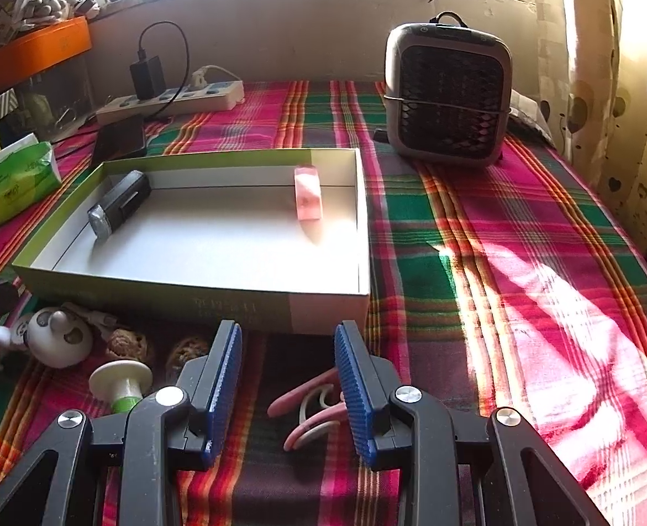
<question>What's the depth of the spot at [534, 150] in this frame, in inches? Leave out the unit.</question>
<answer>14.0</answer>
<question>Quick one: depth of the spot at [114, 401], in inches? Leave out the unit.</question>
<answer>4.9</answer>
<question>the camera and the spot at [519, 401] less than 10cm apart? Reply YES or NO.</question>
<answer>NO</answer>
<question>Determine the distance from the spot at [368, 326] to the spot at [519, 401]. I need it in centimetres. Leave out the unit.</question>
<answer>9.7</answer>
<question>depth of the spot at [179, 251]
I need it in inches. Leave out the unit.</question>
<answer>9.0</answer>
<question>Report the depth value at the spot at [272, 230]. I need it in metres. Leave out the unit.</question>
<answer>0.243</answer>
